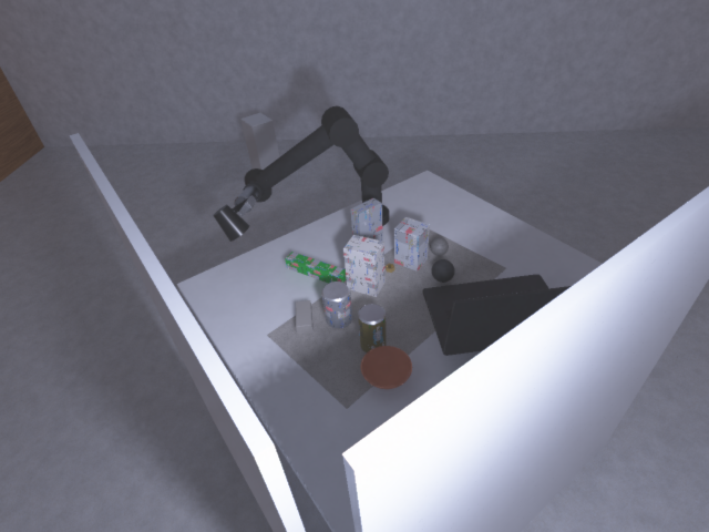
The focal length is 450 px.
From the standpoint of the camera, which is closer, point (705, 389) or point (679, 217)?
point (679, 217)

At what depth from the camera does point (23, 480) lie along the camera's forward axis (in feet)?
5.57

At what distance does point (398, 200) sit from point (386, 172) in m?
0.26

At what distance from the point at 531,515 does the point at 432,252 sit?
35.15 inches

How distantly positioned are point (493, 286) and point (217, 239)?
77.53 inches

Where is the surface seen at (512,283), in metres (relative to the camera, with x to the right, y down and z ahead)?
(0.448, 0.049, 1.270)

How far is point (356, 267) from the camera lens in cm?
123.6

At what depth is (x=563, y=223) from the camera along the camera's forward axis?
2.69 meters

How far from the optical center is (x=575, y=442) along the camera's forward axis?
3.876ft

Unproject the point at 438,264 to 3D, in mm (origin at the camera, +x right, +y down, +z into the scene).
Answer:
(238, -5, 1274)

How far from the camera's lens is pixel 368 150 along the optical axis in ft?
4.50

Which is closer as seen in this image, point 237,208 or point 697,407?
point 237,208

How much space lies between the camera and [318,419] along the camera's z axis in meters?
1.00

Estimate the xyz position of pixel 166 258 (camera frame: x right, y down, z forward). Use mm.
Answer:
(-1118, -43, 2666)

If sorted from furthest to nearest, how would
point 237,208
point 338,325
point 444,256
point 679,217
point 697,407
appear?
point 697,407, point 237,208, point 444,256, point 338,325, point 679,217

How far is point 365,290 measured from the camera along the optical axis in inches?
50.44

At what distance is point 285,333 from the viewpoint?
119.8 centimetres

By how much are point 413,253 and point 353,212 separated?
21.2cm

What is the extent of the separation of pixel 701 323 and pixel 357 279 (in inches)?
70.61

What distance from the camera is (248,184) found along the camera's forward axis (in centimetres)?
157.5

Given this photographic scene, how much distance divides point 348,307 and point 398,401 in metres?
0.27

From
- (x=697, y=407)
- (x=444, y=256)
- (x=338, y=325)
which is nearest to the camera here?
(x=338, y=325)
